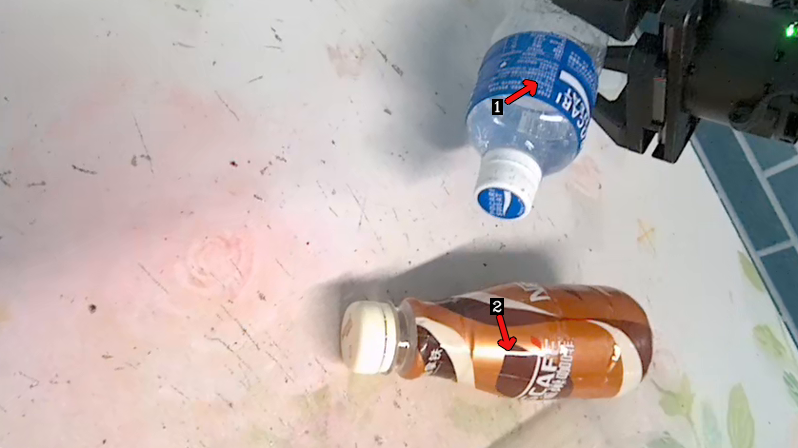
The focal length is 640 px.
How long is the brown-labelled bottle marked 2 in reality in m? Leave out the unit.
0.169
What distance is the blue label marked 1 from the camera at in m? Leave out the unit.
0.324
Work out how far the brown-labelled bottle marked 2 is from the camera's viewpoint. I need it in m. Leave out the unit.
0.318
